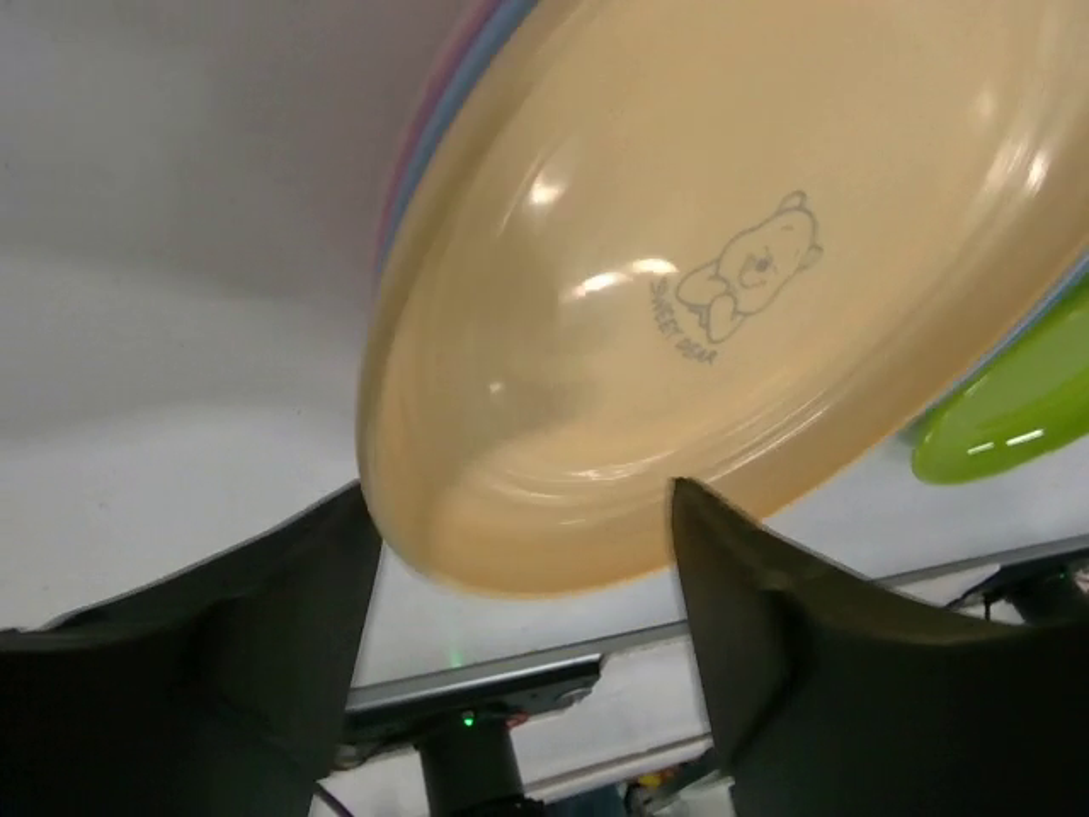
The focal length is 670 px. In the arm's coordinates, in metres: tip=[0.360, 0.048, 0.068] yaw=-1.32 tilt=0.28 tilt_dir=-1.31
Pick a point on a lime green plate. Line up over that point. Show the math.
Lime green plate: at (1023, 407)
Spot straight below the gripper: (506, 437)
Error right in the picture: about 0.274 m
Error up in the picture: about -0.133 m (measured in the arm's xy plane; from this camera angle, the point appears above the landing spot)
Picture right, in the arm's axes = (cos(yaw), sin(yaw)) = (cos(-1.32), sin(-1.32)) = (0.248, -0.969)
Picture up, in the arm's axes = (-sin(yaw), cos(yaw)) = (0.969, 0.248)
Move = error right * picture right + error up * picture up = 0.274 * (0.248, -0.969) + (-0.133) * (0.969, 0.248) = (-0.061, -0.298) m
New position = tip + move = (0.360, 0.048) + (-0.061, -0.298) = (0.299, -0.250) m
Length of the move = sqrt((-0.061)^2 + (-0.298)^2) = 0.304 m
Lined up before the move (within 0.02 m)? 0.304 >= 0.02, so no
